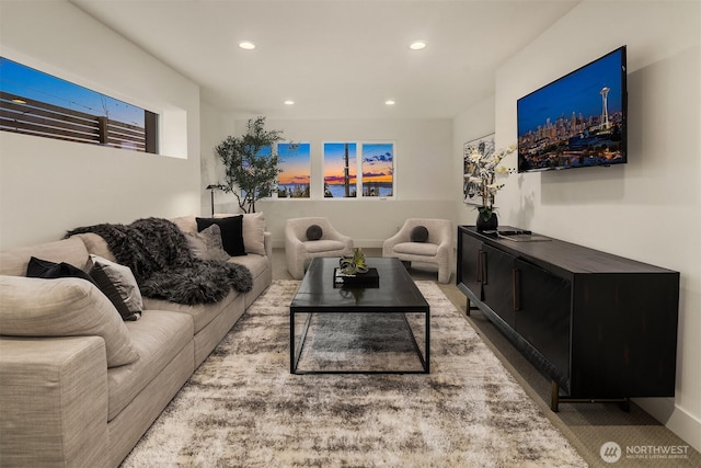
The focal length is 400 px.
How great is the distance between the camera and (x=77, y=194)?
3.05 m

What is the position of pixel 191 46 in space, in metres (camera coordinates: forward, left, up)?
(3.75, 1.49, 1.75)

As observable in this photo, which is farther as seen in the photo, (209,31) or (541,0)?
(209,31)

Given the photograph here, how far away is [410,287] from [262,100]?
425cm

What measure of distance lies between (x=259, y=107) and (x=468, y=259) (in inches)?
178

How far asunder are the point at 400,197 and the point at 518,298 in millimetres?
5628

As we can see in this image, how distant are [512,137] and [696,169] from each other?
221cm

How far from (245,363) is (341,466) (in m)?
1.20

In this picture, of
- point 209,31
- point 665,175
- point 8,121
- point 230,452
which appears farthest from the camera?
point 209,31

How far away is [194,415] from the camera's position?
6.62ft

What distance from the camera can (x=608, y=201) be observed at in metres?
2.55

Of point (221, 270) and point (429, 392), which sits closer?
point (429, 392)

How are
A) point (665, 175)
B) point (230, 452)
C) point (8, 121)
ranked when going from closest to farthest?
point (230, 452) < point (665, 175) < point (8, 121)

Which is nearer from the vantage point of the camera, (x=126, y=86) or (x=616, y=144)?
(x=616, y=144)

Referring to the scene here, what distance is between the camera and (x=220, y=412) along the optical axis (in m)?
2.04

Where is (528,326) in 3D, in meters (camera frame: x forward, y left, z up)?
(2.44, -1.08, -0.56)

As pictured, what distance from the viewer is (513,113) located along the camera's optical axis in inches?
156

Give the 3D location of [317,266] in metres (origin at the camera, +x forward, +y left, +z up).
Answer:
(3.82, 0.32, -0.31)

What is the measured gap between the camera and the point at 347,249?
5.73 meters

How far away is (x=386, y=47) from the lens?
380cm

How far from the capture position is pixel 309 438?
182cm

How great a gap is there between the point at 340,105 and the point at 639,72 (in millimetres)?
4689

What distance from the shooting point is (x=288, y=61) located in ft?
13.8
